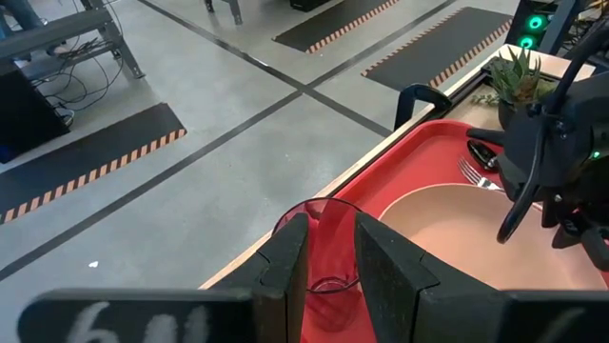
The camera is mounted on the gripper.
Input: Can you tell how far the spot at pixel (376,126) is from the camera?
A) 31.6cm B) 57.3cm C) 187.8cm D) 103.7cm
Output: C
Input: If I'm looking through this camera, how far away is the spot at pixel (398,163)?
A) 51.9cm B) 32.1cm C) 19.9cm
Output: A
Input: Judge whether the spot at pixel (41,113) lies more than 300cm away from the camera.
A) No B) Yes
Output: A
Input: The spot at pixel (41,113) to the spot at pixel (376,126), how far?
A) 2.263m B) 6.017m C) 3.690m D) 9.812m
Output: A
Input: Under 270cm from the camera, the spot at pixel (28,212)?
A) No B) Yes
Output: B
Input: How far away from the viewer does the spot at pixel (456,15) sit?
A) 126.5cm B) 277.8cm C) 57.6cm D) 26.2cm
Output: B
